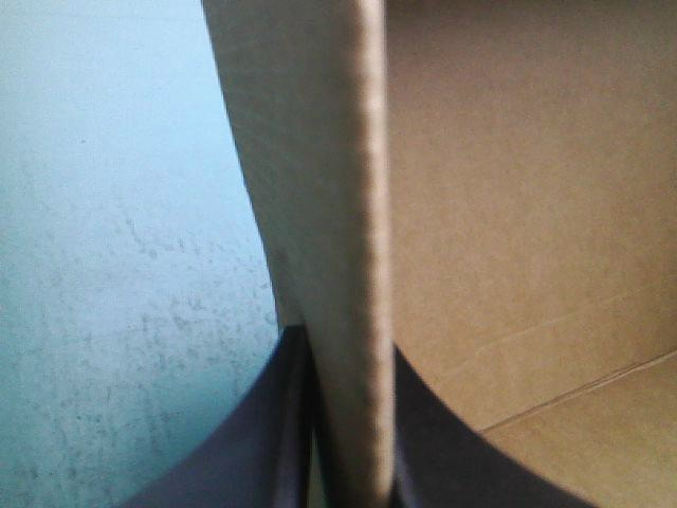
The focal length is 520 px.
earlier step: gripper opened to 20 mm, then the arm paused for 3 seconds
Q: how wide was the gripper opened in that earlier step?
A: it was opened to 20 mm.
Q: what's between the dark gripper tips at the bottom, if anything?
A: the edge of some brown cardboard
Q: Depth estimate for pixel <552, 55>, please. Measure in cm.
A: 19.8
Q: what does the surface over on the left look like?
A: pale blue with dark speckles
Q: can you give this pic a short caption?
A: close-up of a brown cardboard edge
